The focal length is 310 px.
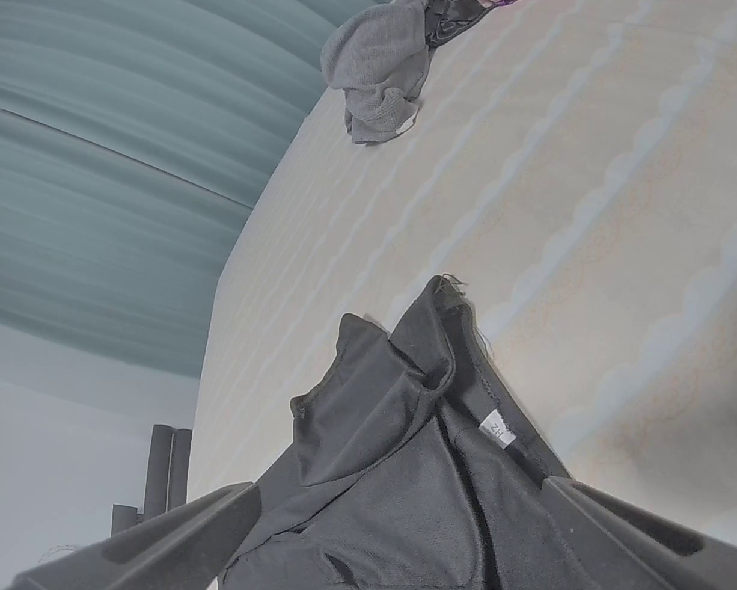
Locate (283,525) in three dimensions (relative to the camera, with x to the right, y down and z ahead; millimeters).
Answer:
(-90, 228, 259)

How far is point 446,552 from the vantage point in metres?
0.126

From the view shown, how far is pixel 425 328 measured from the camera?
19.5 centimetres

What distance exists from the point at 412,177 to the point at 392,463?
260mm

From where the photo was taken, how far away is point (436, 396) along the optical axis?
0.510ft

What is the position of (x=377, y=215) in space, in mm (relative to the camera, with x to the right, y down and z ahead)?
(9, -87, 336)

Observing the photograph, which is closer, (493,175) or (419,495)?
(419,495)

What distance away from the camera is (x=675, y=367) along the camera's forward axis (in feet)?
0.292

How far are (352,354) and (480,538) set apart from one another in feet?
0.575

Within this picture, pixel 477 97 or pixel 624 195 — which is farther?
pixel 477 97

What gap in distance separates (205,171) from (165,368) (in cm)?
171.2

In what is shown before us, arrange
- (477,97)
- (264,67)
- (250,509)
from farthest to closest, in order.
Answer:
(264,67) > (477,97) > (250,509)

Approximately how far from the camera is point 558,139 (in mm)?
176

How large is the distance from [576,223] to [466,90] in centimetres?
22.2

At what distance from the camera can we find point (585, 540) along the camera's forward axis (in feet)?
0.167

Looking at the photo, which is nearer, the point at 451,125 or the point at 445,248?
the point at 445,248

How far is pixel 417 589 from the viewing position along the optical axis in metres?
0.127

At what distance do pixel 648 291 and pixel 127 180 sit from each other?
6.476 ft

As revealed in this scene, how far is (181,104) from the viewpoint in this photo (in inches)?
48.58

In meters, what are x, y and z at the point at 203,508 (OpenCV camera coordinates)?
(-0.044, 0.054, 0.065)

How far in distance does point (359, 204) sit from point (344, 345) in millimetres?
190

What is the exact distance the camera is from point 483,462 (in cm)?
13.4

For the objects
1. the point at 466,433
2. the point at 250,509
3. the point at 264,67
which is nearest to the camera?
the point at 250,509
